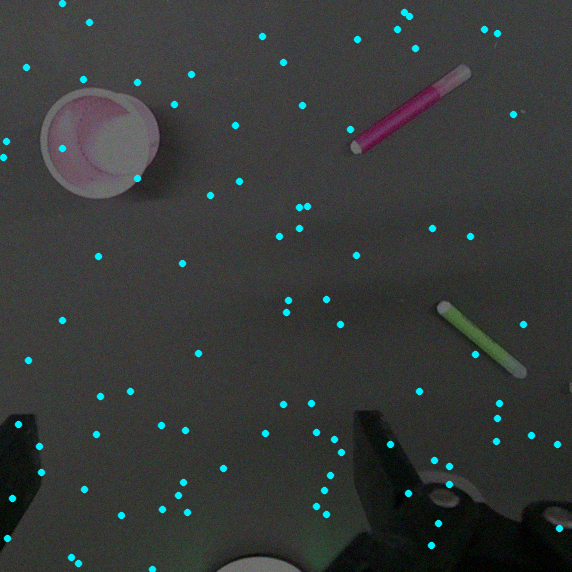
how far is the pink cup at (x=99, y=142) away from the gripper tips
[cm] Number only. 42.3
